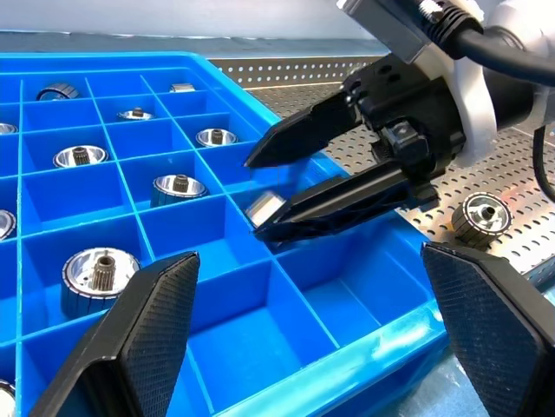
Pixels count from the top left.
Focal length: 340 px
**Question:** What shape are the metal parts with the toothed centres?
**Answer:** They are cylindrical.

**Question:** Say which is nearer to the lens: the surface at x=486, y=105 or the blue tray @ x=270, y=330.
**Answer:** surface at x=486, y=105

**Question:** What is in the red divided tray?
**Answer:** The divided tray is blue, not red, and it holds metal gear-like parts.

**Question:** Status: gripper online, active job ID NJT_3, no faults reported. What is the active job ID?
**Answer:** NJT_3

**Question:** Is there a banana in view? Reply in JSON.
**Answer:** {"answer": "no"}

